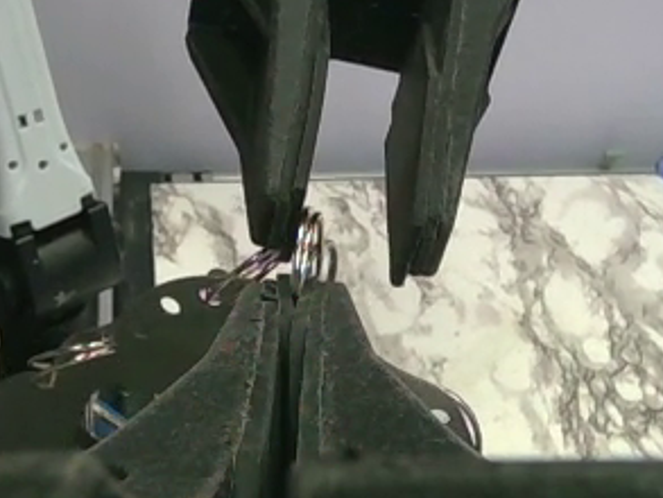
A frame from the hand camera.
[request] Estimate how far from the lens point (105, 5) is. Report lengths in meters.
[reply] 0.780 meters
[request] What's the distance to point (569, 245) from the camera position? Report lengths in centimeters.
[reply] 83.6 centimeters
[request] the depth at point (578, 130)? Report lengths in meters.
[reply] 0.974 meters
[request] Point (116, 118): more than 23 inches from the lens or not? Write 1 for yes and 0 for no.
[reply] 1
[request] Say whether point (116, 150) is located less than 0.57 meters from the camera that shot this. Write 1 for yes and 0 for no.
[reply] 0
